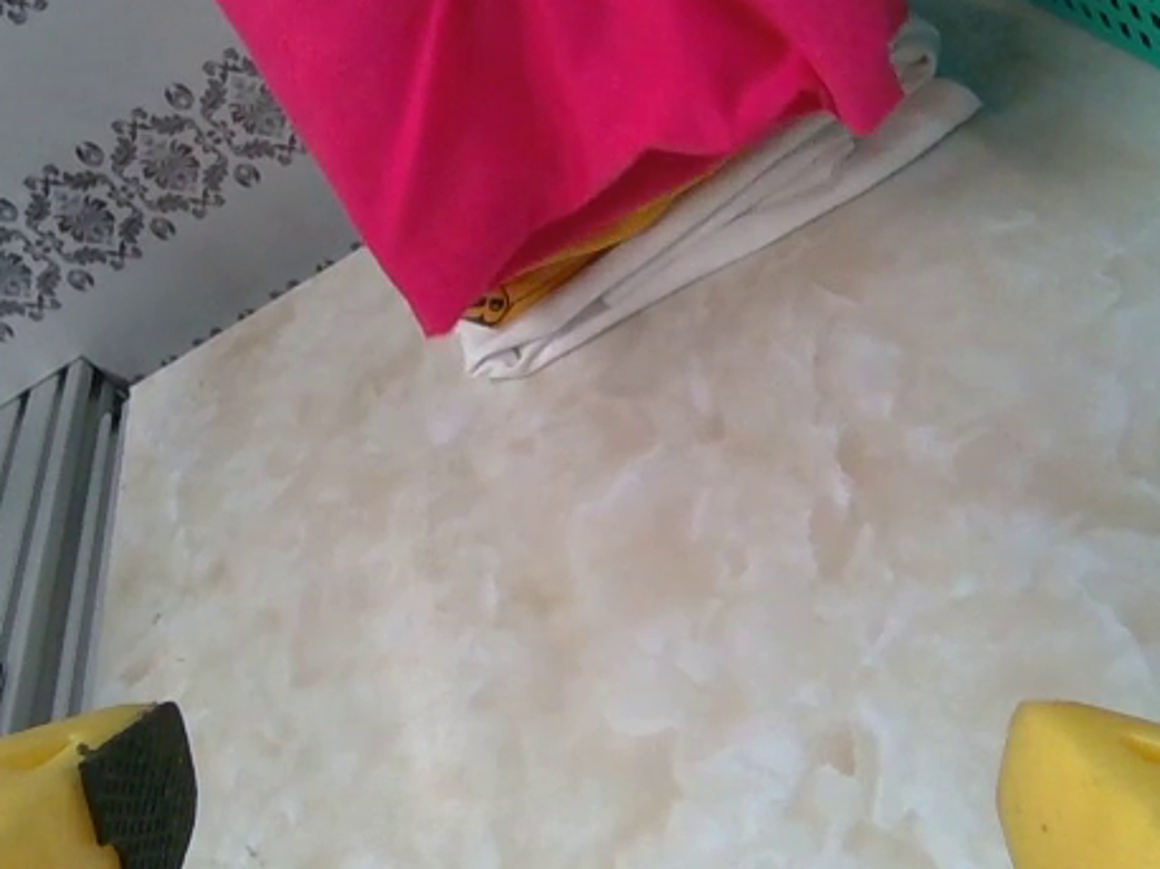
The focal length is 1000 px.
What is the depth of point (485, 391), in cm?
41.6
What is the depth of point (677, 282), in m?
0.397
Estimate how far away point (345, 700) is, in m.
0.342
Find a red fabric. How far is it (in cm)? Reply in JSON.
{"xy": [515, 44], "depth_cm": 30.0}
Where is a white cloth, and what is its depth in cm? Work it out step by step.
Position in the image: (811, 165)
Edges: (489, 376), (933, 78)
Apparent span = √((933 − 489)² + (376 − 78)²) = 535 px
Physical span ≈ 21.1 cm
Depth = focal length × physical span ÷ apparent span = 1000 × 21.1 ÷ 535 = 39.4 cm
